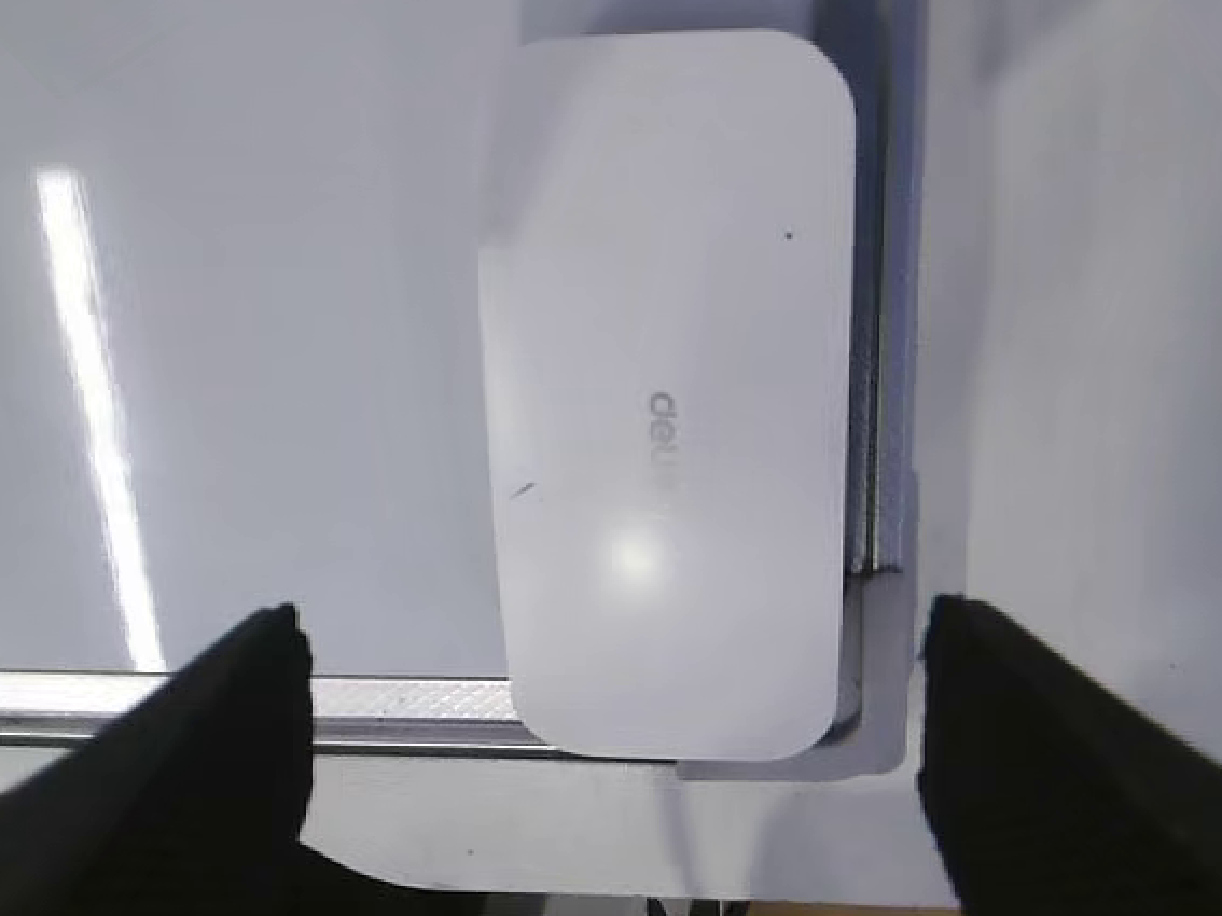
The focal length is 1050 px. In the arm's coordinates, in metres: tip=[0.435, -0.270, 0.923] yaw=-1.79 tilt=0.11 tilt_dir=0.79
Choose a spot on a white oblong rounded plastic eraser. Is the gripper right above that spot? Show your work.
White oblong rounded plastic eraser: pixel (671, 391)
Spot straight below the gripper: (639, 458)
Gap right in the image ≈ 0.005 m
Gap up in the image ≈ 0.012 m
Image right, in the arm's axes = (cos(yaw), sin(yaw)) = (cos(-1.79), sin(-1.79)) = (-0.217, -0.976)
Image up, in the arm's axes = (-sin(yaw), cos(yaw)) = (0.976, -0.217)
Move = gap right × image right + gap up × image up = 0.005 × (-0.217, -0.976) + 0.012 × (0.976, -0.217) = (0.011, -0.007) m
New position = tip + move = (0.435, -0.270) + (0.011, -0.007) = (0.446, -0.277) m
Distance to move = √(0.011² + (-0.007)²) = 0.013 m
Lined up (within 0.02 m)? 0.013 < 0.02, so yes
